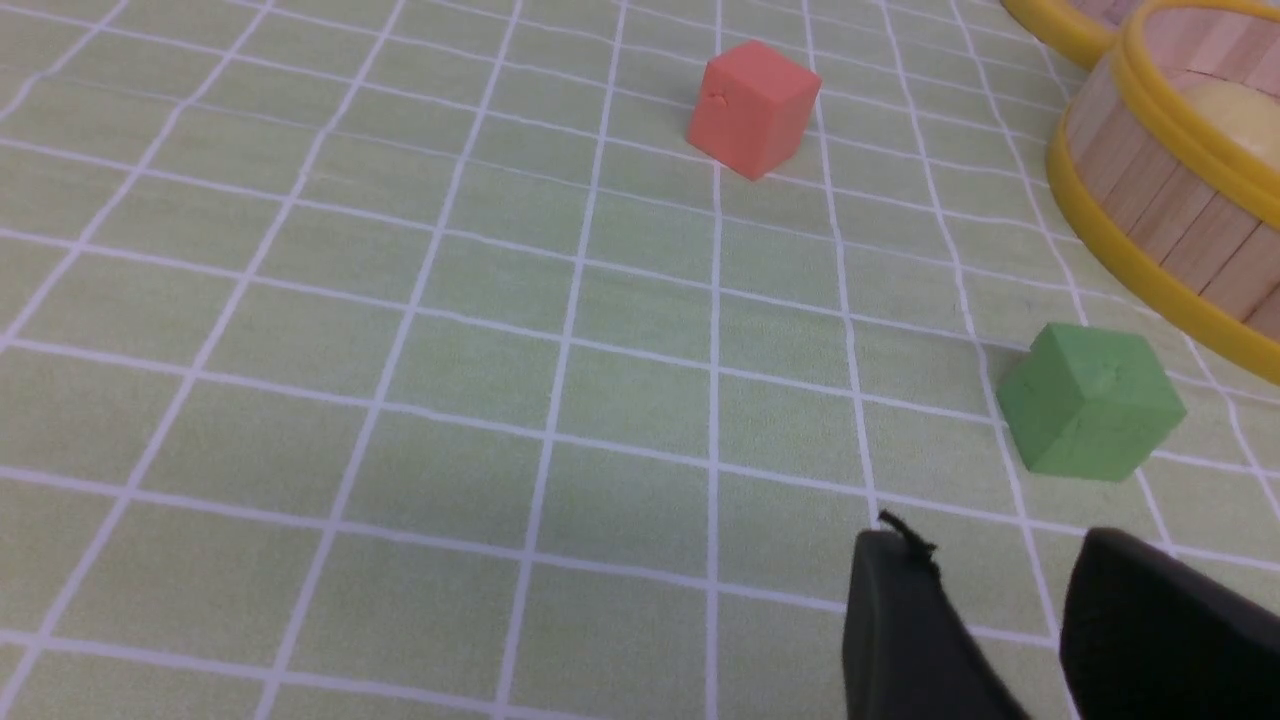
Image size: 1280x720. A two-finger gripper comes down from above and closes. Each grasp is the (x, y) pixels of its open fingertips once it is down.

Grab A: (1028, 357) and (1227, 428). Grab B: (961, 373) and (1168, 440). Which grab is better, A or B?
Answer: B

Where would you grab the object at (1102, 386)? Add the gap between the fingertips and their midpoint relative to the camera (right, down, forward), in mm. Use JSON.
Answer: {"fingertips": [[966, 397], [1169, 443]], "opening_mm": 71, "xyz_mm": [137, 16, 294]}

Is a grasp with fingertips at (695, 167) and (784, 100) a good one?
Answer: Yes

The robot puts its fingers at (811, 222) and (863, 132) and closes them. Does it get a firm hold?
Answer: No

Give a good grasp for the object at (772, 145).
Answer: [[684, 93], [813, 172]]

